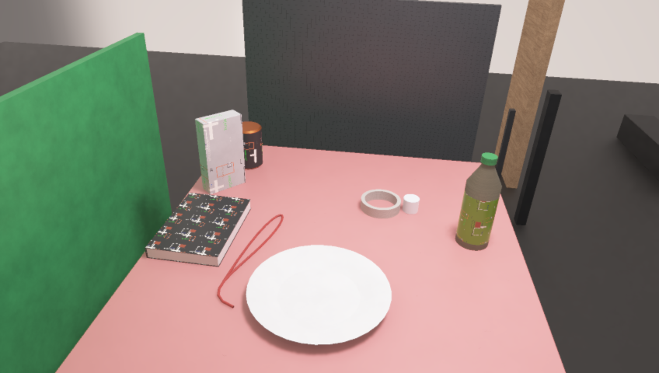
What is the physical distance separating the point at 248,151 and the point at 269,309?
537mm

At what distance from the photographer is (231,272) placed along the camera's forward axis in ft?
3.031

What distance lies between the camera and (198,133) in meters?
1.119

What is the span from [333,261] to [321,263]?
2.5 centimetres

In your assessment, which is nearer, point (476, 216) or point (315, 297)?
point (315, 297)

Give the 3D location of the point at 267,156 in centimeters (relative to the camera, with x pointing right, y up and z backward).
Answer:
(-17.3, 8.4, -136.6)

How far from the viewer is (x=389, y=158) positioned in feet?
4.518

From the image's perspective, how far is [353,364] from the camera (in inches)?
29.63

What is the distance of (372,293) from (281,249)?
22.2 cm

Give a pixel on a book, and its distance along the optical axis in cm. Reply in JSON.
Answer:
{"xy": [200, 230], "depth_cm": 100.5}

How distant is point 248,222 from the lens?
3.540ft

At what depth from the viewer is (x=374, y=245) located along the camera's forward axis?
1.019m

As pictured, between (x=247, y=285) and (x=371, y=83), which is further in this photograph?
(x=371, y=83)

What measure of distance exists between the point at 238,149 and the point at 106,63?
0.368 meters

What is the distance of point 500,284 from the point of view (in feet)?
3.032

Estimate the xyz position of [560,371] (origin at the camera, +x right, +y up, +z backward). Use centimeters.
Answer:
(35.8, -28.5, -75.3)

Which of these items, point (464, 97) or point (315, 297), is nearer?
point (315, 297)

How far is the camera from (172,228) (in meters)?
1.006

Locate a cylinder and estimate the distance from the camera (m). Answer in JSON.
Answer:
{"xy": [410, 203], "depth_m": 1.114}
